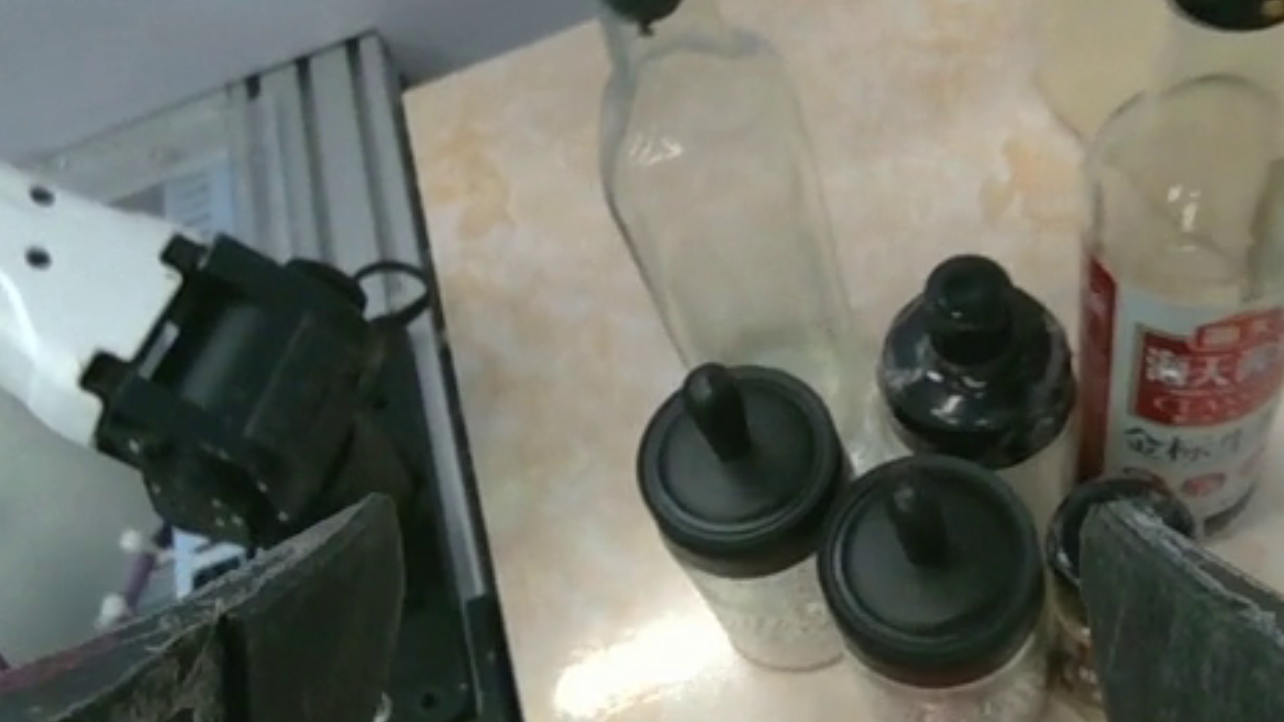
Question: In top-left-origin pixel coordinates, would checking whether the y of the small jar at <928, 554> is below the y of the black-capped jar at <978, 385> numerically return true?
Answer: no

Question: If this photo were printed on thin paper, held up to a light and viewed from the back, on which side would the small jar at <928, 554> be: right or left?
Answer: left

